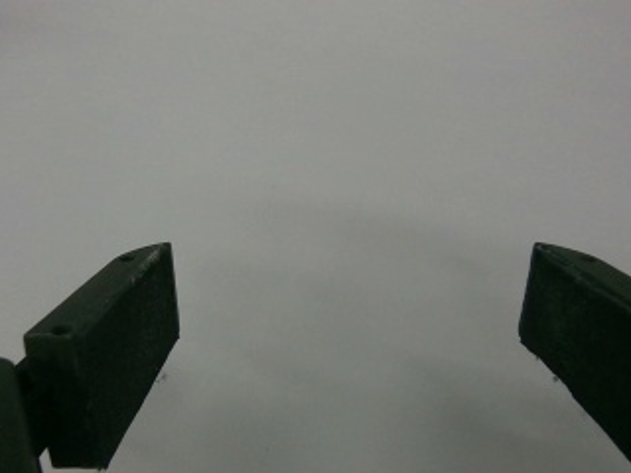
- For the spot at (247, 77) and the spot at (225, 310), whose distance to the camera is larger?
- the spot at (247, 77)
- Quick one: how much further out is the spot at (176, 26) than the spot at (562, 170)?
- By about 0.085 meters.
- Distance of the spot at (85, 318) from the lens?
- 0.061 meters from the camera.
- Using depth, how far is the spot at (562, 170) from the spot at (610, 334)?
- Approximately 0.122 meters.
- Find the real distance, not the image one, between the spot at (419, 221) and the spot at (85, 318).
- That's roughly 0.118 meters.
